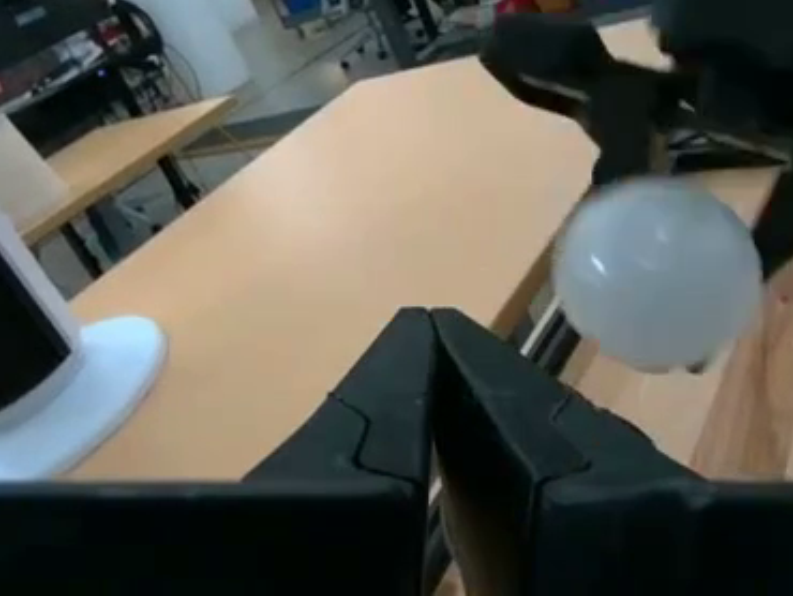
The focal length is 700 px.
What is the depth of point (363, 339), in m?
0.62
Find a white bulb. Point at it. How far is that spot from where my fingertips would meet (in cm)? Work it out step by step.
Where the fingertips would meet: at (430, 337), depth ≈ 11.0 cm
White bulb: at (656, 281), depth ≈ 22.3 cm
Forward = object depth − fingertip depth = 22.3 − 11.0 = 11.3 cm
Right of the fingertips ≈ 8.4 cm
Down from the fingertips ≈ 0.2 cm
Straight-line distance = √(forward² + right² + down²) = √(11.3² + 8.4² + 0.2²) = 14.1 cm
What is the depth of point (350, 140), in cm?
114.1
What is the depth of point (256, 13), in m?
5.47
